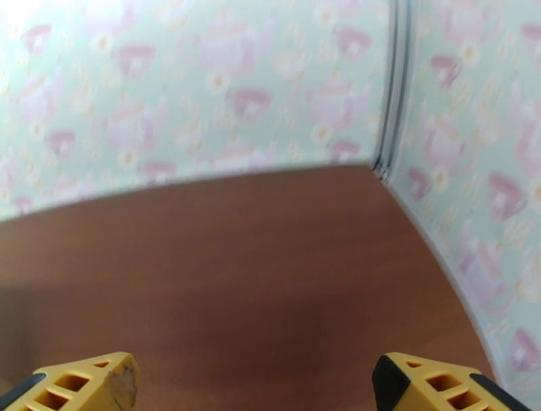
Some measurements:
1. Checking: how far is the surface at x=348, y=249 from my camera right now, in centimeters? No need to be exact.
31 cm
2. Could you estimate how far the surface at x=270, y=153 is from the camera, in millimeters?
462 mm
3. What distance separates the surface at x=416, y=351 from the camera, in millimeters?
211 mm
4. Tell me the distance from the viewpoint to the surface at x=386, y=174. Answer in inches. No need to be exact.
19 in
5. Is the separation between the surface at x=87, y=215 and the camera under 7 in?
no
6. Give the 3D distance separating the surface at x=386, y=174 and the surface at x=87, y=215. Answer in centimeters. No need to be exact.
51 cm
